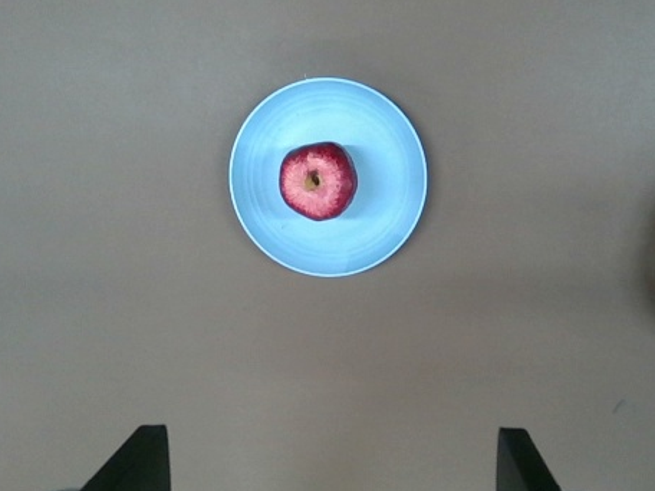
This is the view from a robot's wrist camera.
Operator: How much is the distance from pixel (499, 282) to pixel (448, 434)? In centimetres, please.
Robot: 18.9
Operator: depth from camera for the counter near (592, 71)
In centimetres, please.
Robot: 53.5
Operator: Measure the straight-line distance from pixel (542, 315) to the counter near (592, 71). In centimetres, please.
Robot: 25.8
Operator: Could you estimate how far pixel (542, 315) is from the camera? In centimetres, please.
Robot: 59.1
